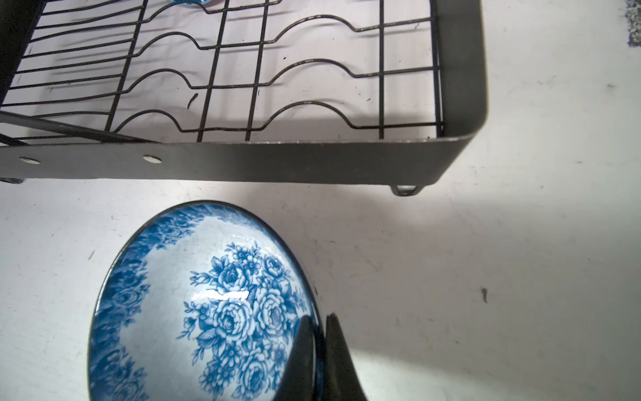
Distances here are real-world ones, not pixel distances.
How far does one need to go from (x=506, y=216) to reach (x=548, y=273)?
0.112 feet

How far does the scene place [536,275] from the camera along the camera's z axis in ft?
0.413

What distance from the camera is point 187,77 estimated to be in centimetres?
18.9

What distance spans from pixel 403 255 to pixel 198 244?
0.399 ft

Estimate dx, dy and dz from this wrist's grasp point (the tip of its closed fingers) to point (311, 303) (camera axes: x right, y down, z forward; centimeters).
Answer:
(-0.2, -0.8, 0.2)

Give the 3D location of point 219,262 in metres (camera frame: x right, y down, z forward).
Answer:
(-0.058, 0.035, 0.131)

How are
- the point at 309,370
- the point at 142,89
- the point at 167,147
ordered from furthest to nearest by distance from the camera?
1. the point at 142,89
2. the point at 167,147
3. the point at 309,370

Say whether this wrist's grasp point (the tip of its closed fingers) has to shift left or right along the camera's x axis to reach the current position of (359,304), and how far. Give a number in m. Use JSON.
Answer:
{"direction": "right", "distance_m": 0.026}

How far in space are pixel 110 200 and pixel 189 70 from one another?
0.125 meters

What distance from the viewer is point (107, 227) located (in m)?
0.189

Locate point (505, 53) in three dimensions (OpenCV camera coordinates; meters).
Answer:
(0.130, -0.094, 0.156)

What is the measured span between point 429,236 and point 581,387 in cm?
9.5

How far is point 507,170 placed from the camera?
14.0 centimetres

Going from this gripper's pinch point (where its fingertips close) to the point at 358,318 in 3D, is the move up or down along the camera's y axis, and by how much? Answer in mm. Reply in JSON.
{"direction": "down", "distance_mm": 19}

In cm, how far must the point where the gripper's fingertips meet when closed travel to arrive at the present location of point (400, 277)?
6.8

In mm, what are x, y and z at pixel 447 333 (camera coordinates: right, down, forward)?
(73, 72, 128)

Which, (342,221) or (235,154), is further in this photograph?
(342,221)

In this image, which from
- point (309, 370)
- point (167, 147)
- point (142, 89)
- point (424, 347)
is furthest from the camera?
point (142, 89)

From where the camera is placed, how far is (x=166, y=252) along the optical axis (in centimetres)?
12.3

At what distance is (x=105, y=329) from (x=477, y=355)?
0.194 meters

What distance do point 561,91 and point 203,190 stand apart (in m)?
0.255

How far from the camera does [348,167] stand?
0.107 metres

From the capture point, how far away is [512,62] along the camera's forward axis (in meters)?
0.154

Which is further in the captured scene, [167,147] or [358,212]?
[358,212]

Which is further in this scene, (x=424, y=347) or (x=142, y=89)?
(x=142, y=89)

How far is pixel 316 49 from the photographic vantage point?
0.556ft

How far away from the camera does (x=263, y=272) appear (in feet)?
0.413
